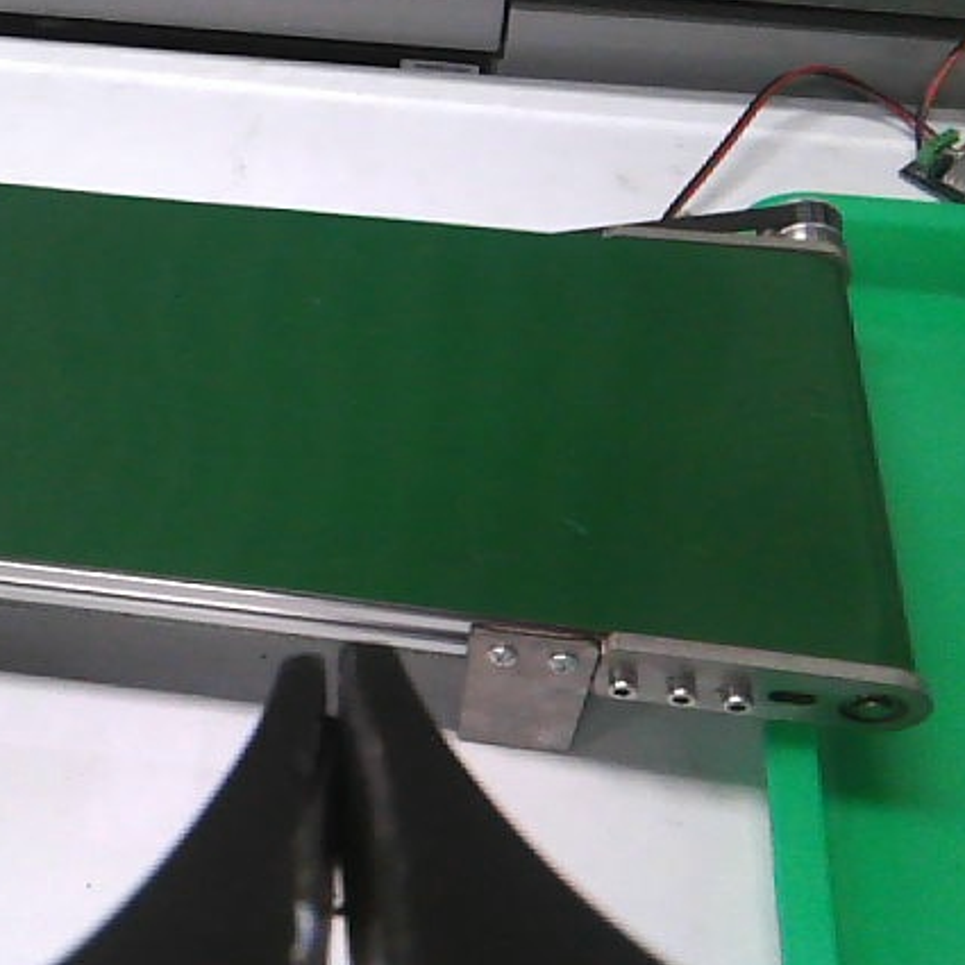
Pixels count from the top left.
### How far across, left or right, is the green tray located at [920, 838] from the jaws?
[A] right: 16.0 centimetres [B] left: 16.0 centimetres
A

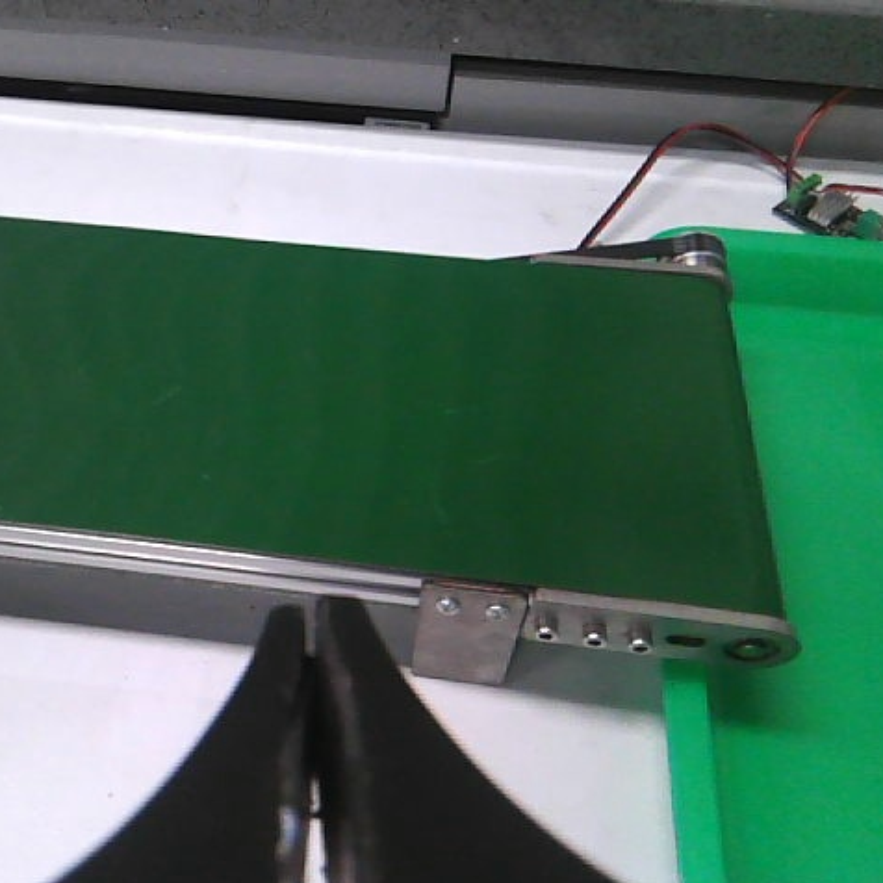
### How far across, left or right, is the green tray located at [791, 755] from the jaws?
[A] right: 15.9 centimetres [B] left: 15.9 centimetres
A

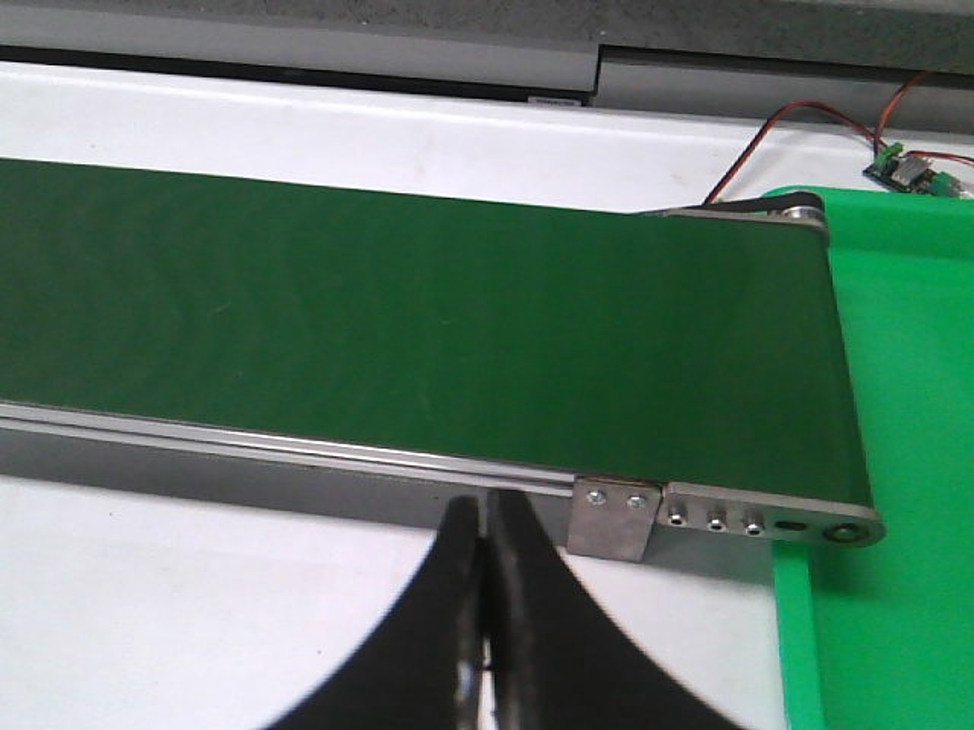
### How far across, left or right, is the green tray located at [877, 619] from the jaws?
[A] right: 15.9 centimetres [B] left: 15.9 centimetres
A

